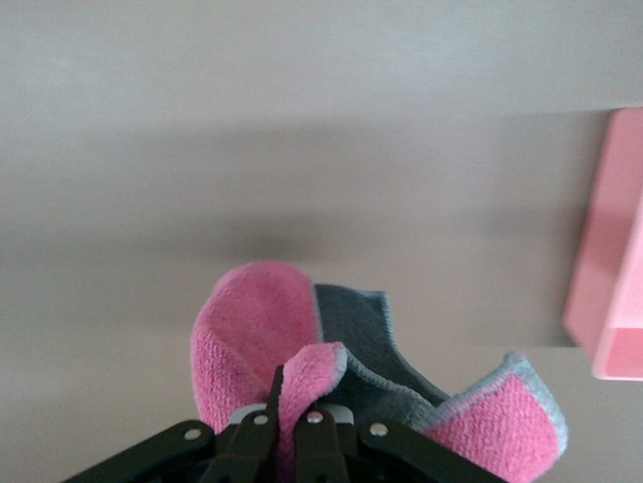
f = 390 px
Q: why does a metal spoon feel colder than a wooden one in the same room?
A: Metal conducts heat away from your hand faster than wood does.
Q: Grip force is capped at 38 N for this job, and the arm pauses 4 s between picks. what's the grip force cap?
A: 38 N
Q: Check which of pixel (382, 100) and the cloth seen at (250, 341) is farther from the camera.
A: Pixel (382, 100).
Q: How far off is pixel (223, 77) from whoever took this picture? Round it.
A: Somewhere near 0.48 meters.
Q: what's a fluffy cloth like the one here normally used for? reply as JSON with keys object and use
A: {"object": "cloth", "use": "wiping and drying surfaces"}
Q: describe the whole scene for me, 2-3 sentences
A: A black gripper at the bottom edge is holding a fluffy two-tone cloth, pink on one side and grey-blue on the other. A pink plastic container is partly in view at the right edge. The surface behind them is plain, greyish and slightly shiny, with soft shadows.
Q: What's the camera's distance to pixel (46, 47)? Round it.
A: It's about 0.48 meters away.
